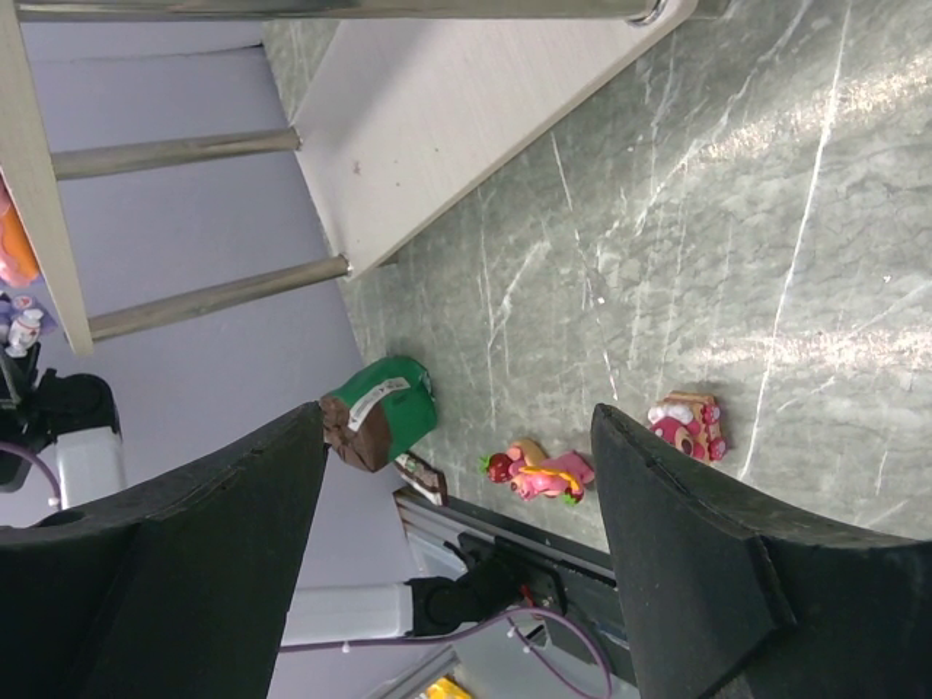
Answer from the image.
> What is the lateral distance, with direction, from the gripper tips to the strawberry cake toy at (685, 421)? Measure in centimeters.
Right 15.0 cm
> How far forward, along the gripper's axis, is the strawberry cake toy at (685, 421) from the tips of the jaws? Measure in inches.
5.3 in
